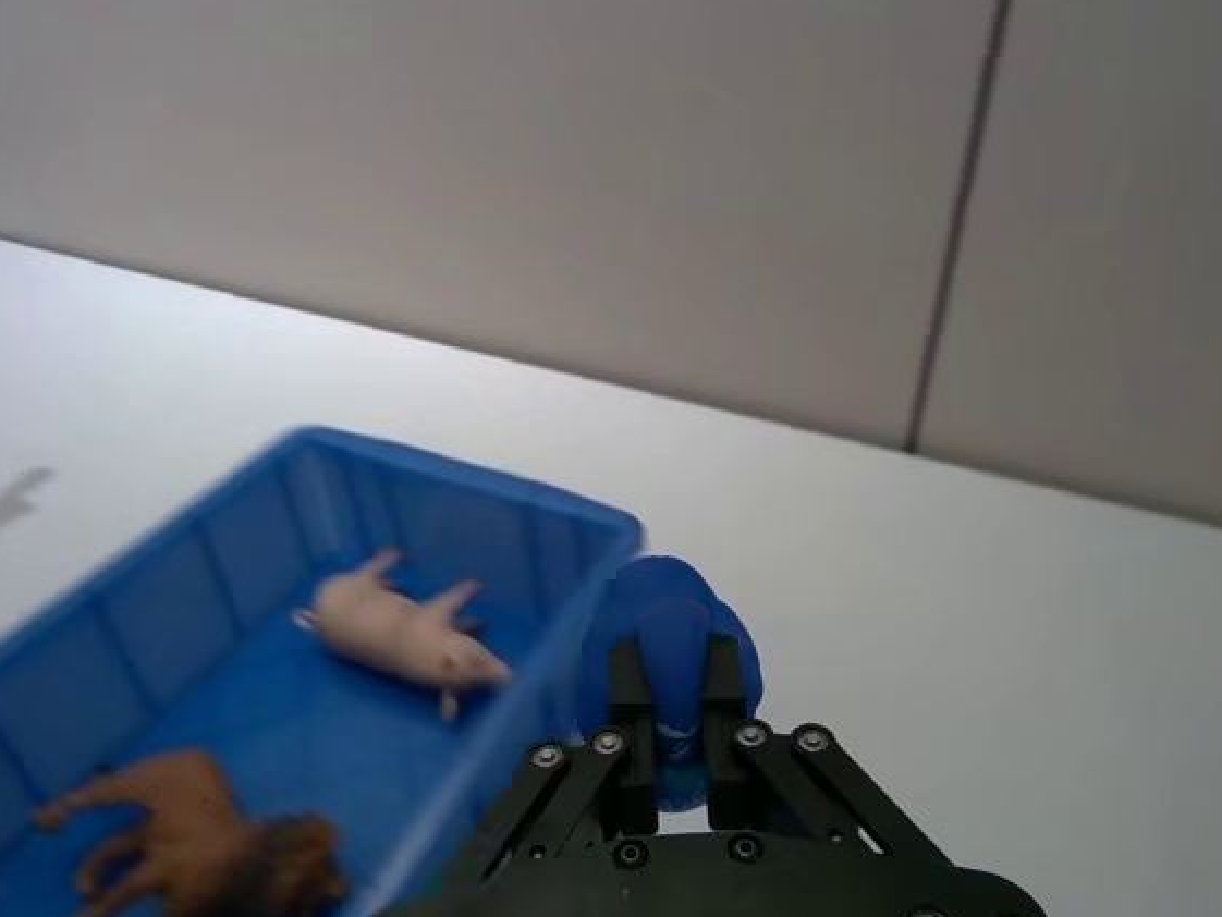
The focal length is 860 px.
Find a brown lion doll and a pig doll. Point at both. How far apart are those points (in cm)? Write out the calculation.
Brown lion doll: at (231, 876), depth ≈ 26.0 cm
Pig doll: at (362, 619), depth ≈ 35.0 cm
Offset in the image plane ≈ 6.1 cm
Depth offset = 35.0 - 26.0 = 9.0 cm
Straight-line distance = √(offset in the image plane² + depth offset²) = √(6.1² + 9.0²) = 10.9 cm
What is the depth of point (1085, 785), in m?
0.33
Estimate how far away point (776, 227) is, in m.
0.47
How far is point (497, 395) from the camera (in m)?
0.55
